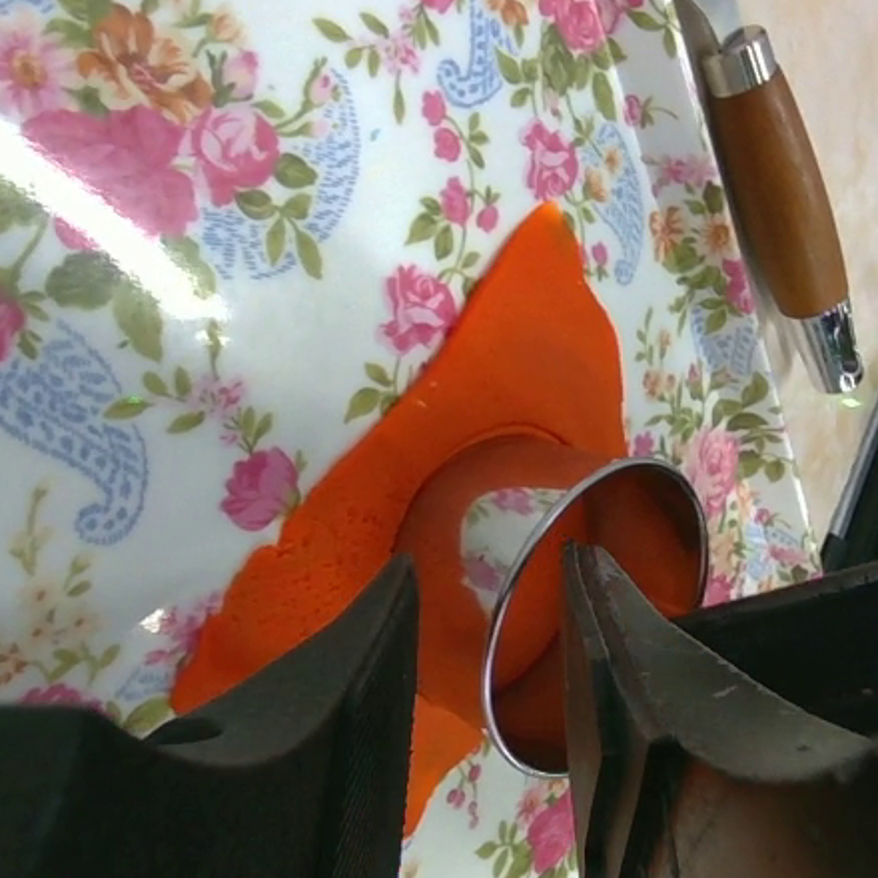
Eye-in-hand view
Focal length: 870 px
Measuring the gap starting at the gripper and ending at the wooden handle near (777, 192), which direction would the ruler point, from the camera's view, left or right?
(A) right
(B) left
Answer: (A)
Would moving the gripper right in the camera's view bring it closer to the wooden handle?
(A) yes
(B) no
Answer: (A)
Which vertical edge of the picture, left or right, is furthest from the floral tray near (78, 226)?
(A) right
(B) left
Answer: (A)
